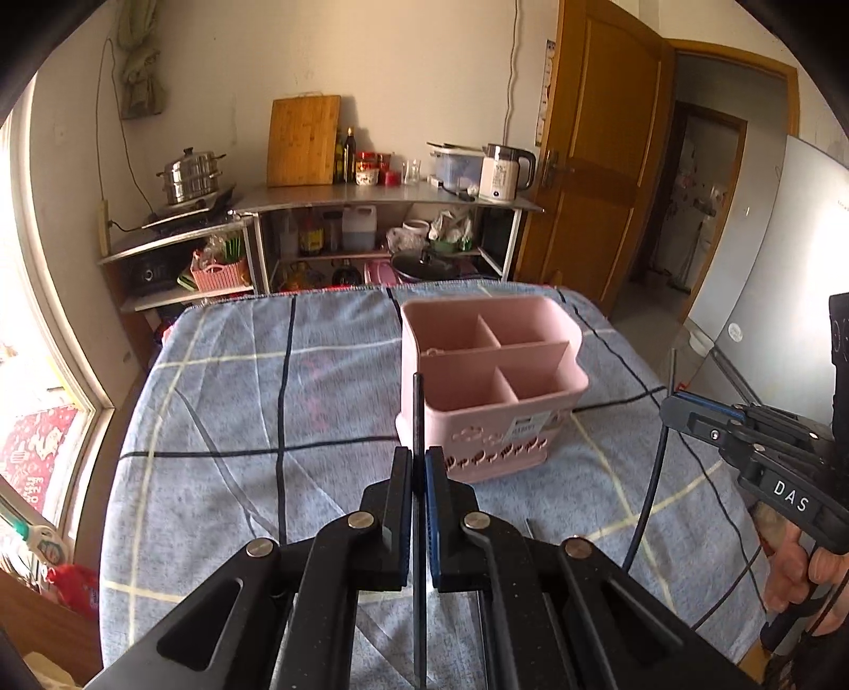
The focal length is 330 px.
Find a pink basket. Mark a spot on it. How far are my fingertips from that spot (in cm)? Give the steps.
Where the fingertips would meet: pixel (420, 456), depth ≈ 13.1 cm
Pink basket: pixel (505, 379), depth ≈ 27.5 cm
Forward = object depth − fingertip depth = 27.5 − 13.1 = 14.4 cm
Right of the fingertips ≈ 7.3 cm
Down from the fingertips ≈ -2.8 cm
Straight-line distance = √(forward² + right² + down²) = √(14.4² + 7.3² + (-2.8)²) = 16.4 cm
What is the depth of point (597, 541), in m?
0.248
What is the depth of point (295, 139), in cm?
108.2
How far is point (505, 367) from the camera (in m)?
0.267
